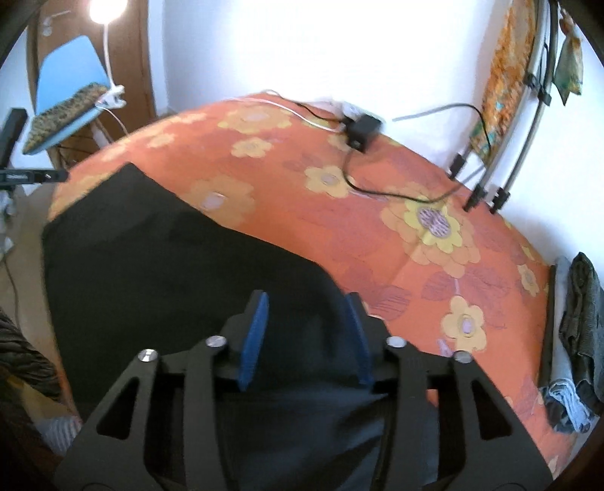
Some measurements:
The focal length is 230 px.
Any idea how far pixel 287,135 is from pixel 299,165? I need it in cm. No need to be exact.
Best guess: 11 centimeters.

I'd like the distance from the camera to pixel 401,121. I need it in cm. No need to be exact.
It's 40 centimeters away.

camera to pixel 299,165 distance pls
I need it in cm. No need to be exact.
32 centimeters, roughly.

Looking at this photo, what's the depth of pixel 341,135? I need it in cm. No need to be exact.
Its depth is about 41 centimeters.

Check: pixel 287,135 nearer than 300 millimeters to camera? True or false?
false

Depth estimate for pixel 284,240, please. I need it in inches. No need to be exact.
It's about 9 inches away.

